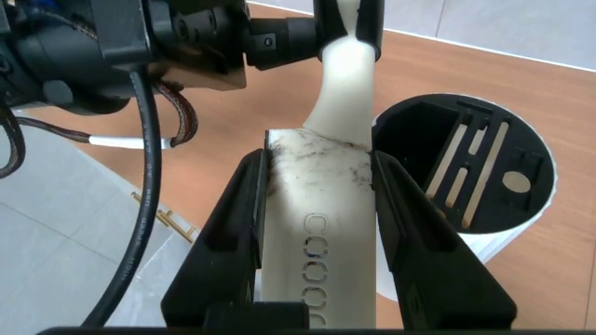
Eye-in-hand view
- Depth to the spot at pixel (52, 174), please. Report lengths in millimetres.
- The camera is 830 mm from the spot at pixel (52, 174).
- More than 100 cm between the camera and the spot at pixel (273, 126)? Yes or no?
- no
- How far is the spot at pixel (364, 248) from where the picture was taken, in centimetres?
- The spot at pixel (364, 248) sits about 12.1 cm away.
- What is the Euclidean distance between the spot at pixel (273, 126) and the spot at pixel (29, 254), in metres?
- Looks like 0.822 m.
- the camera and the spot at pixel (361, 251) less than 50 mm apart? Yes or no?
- no
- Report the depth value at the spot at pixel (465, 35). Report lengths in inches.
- The depth is 24.2 in.
